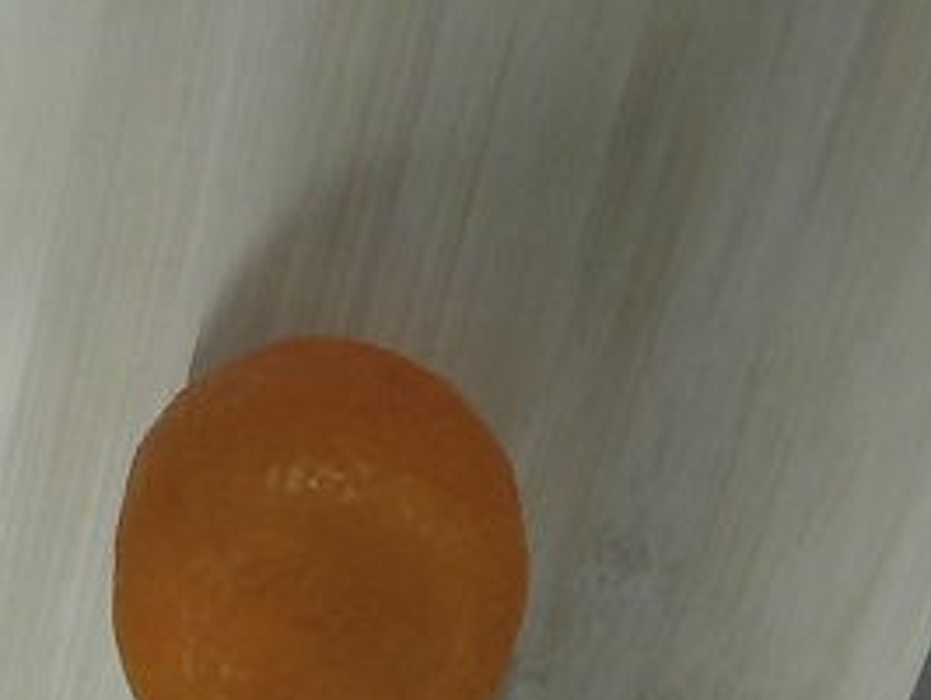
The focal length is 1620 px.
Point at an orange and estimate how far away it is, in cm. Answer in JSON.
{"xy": [323, 547], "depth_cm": 24.9}
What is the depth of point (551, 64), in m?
0.297
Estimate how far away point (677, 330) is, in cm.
31.2
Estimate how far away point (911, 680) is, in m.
0.334
